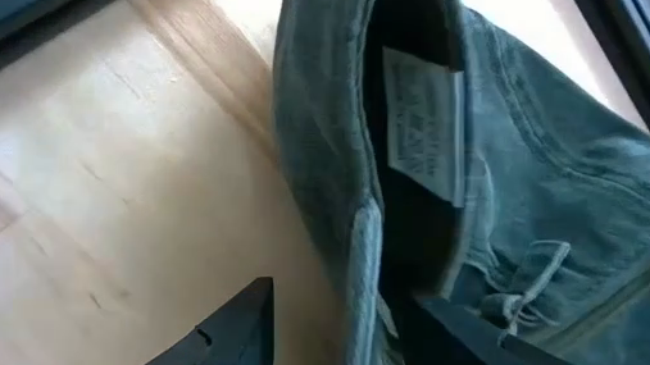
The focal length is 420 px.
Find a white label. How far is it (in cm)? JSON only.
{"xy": [423, 87], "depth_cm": 9.0}
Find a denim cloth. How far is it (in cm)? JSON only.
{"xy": [580, 204], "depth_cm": 17.0}
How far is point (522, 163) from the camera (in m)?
0.187
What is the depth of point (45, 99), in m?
0.123
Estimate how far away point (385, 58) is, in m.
0.096
